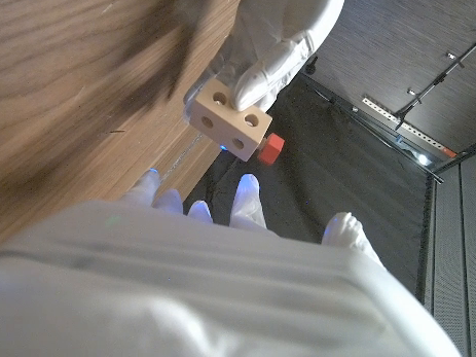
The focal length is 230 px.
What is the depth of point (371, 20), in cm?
166.6
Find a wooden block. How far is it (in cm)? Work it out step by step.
Position in the image: (230, 118)
Edges: (196, 97), (261, 142)
Size in pixels = √((261 − 196)² + (142 − 97)²) = 79 px
Real size ≈ 6.8 cm
Depth = focal length × real size / size in pixels = 230 × 6.8 / 79 = 19.8 cm
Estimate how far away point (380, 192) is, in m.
0.917
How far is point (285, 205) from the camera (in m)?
0.786
